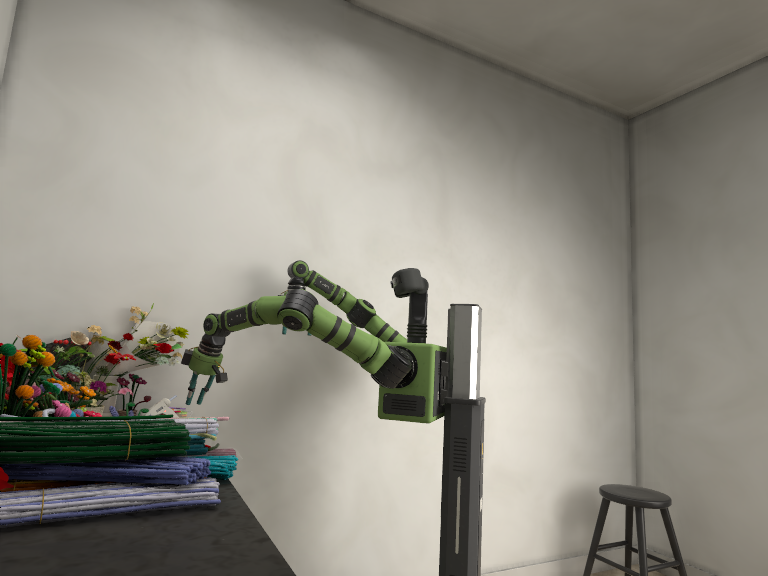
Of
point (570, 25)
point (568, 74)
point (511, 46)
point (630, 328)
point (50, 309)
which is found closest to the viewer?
point (50, 309)

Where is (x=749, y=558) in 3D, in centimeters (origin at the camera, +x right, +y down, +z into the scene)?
(159.5, 118.0, 207.8)

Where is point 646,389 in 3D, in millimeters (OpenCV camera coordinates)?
(1424, 551, 2585)

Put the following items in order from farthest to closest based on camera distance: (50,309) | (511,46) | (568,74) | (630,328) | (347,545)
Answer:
(630,328) > (568,74) > (511,46) > (347,545) > (50,309)

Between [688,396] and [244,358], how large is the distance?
2.156 metres

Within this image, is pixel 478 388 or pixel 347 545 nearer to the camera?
pixel 478 388

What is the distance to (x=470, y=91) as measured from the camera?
2.332 metres

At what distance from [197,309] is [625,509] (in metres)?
2.144

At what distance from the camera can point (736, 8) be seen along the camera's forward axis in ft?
6.489

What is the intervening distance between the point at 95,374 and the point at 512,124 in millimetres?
2131

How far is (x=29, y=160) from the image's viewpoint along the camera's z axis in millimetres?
1472

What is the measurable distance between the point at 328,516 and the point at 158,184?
1.343 m

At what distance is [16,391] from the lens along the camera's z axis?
86.3 cm

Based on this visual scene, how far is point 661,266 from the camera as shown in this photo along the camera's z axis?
8.504ft

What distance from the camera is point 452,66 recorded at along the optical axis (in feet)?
7.536

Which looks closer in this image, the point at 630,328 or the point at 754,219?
the point at 754,219

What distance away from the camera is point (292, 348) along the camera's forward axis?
1787 mm

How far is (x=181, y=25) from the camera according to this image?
172.8 centimetres

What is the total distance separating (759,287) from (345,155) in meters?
1.956

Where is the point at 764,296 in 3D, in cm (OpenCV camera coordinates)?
(171.4, 3.8, 214.6)

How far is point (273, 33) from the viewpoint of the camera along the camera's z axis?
6.200 ft

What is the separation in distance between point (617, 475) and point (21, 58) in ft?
10.145
